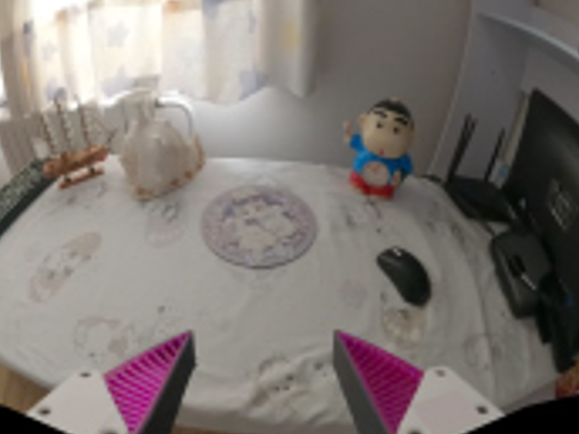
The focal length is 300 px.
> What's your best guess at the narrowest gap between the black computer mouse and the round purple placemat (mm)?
124
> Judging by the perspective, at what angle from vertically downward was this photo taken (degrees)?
47
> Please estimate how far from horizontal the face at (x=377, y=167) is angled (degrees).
88
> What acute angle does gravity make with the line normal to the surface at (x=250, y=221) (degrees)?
0
